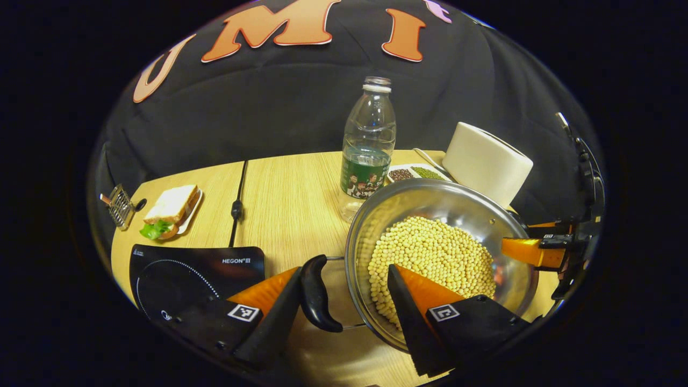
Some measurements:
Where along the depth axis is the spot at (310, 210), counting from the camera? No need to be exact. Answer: That's 27 centimetres.
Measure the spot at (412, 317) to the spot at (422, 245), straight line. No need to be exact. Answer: Best guess: 15 centimetres.
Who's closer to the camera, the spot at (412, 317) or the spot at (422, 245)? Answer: It's the spot at (412, 317).
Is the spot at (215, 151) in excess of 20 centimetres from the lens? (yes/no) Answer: Yes
